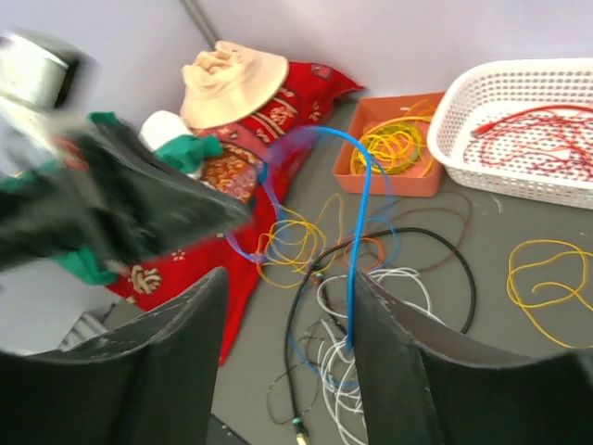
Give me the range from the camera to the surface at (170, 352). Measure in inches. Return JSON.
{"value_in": 3.1}
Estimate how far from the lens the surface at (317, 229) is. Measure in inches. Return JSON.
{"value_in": 27.7}
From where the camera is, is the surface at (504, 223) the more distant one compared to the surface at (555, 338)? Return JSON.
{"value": true}
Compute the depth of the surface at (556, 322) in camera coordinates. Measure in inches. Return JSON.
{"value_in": 18.3}
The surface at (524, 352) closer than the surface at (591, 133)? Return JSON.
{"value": true}
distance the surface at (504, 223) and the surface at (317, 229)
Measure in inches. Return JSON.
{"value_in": 12.5}
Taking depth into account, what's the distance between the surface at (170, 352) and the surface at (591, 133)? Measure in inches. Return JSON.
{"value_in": 28.6}
